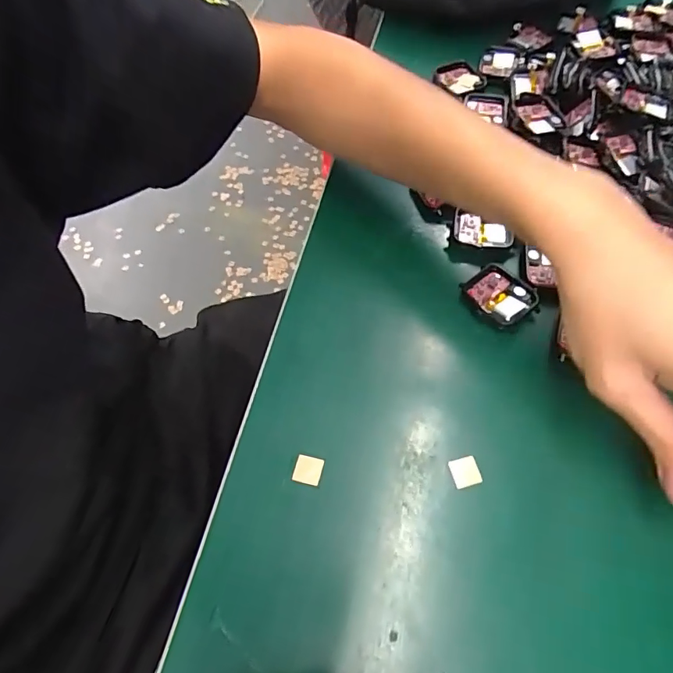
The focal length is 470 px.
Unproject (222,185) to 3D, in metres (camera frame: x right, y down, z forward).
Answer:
(-0.348, -0.459, 1.424)

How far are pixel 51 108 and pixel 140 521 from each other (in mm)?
370

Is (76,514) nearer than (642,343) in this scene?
No

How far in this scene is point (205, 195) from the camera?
1.39 meters

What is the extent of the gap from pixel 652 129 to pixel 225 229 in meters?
1.14

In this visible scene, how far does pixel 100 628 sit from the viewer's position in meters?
0.42

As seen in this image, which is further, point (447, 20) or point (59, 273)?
point (447, 20)

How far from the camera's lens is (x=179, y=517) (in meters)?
0.47

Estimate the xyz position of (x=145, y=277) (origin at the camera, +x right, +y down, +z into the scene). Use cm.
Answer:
(-51.9, -16.0, 127.4)

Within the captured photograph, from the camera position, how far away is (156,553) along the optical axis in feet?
1.50

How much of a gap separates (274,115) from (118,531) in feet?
1.32

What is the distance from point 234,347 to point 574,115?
0.37 metres

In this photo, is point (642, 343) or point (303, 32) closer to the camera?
point (642, 343)

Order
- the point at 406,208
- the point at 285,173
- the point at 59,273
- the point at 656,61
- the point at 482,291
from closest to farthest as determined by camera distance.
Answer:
the point at 59,273 < the point at 482,291 < the point at 406,208 < the point at 656,61 < the point at 285,173

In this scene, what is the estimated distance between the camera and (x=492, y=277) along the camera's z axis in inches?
12.80

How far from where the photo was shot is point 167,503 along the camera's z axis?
469mm

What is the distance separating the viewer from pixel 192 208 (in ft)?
4.50

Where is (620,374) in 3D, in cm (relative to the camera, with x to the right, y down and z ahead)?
(13.6, 1.8, 22.5)

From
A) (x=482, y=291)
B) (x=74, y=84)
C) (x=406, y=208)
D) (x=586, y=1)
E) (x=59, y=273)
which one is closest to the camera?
(x=74, y=84)

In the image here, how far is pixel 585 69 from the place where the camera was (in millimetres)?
389

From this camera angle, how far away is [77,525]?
1.227 ft

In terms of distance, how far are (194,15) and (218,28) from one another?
0.02 m

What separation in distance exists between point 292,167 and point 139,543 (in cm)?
123.8
